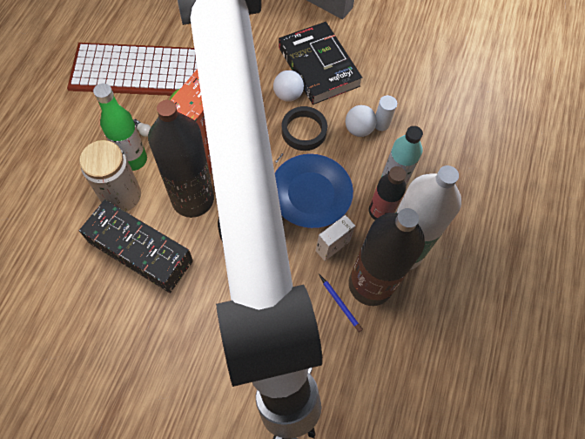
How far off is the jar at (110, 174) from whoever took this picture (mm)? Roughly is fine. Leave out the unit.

967

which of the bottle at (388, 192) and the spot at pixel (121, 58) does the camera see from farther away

spot at pixel (121, 58)

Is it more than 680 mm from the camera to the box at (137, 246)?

yes

